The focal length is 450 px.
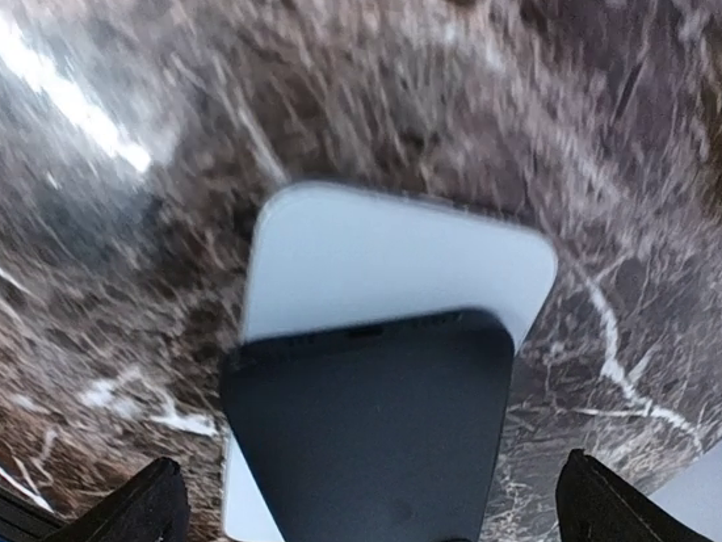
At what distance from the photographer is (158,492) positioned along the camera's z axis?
0.08m

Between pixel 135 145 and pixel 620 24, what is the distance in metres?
0.11

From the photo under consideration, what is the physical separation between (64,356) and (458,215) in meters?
0.11

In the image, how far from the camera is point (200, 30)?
0.07 meters

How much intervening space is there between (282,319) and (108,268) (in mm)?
43

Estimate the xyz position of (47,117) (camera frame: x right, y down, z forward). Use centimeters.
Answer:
(-6.5, -3.1, 7.4)

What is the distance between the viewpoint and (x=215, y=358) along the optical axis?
0.11 m

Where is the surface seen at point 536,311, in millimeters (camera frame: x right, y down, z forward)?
(44, 10, 108)

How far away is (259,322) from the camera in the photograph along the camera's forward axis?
0.10 m

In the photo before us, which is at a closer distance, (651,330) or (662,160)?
(662,160)

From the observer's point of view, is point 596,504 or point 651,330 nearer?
point 596,504

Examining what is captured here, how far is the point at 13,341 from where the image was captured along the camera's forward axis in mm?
100

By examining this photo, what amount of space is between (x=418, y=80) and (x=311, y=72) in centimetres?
2.1

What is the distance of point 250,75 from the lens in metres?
0.08

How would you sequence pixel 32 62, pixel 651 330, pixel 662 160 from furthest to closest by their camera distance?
pixel 651 330, pixel 662 160, pixel 32 62

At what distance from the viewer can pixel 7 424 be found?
117mm

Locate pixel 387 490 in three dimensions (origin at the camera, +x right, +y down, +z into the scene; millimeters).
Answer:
(8, 67, 127)

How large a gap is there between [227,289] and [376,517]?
0.09 metres

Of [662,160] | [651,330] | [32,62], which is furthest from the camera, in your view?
[651,330]

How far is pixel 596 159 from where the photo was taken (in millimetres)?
95

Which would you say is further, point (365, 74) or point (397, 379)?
point (397, 379)

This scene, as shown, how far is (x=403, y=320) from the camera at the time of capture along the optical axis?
102 millimetres

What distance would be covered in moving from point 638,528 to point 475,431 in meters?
0.06
